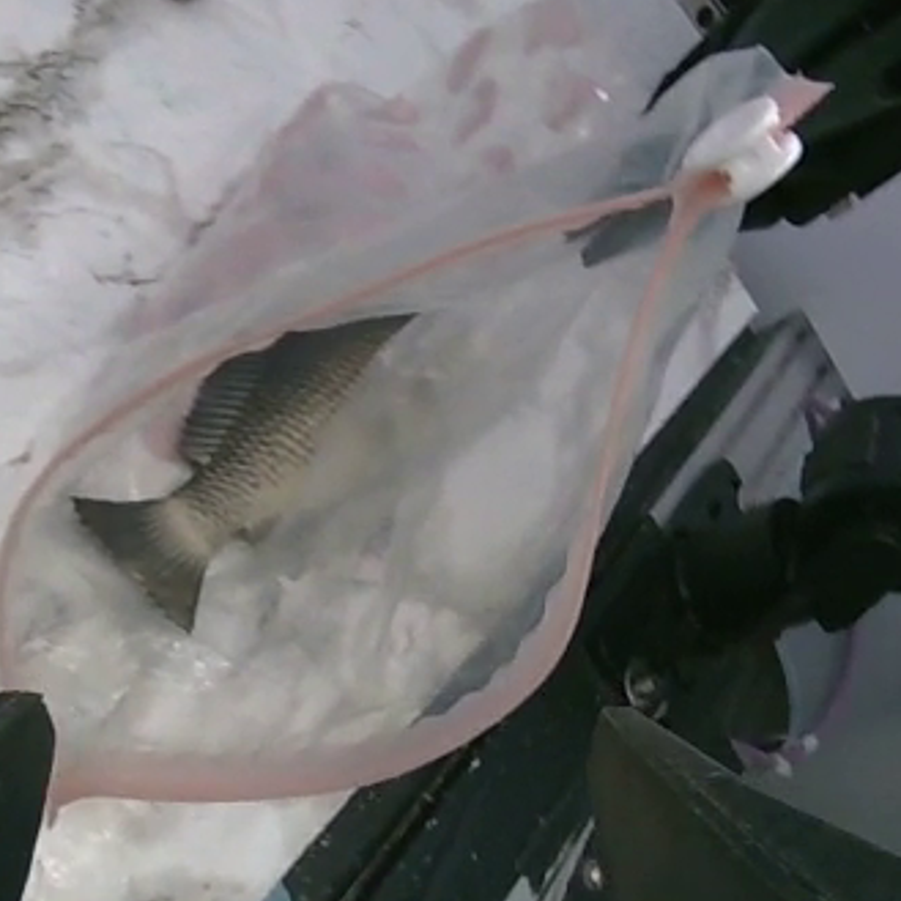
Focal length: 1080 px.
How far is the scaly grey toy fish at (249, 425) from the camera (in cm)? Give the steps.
Real span ≈ 5.3 cm
Edges: (205, 381), (305, 482)
Apparent span = √((305 − 205)² + (482 − 381)²) = 142 px
Distance from the camera = focal length × real span / apparent span = 1080 × 5.3 / 142 = 40.3 cm
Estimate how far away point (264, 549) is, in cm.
38.6
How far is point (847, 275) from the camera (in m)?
0.728
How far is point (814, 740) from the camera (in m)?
0.593
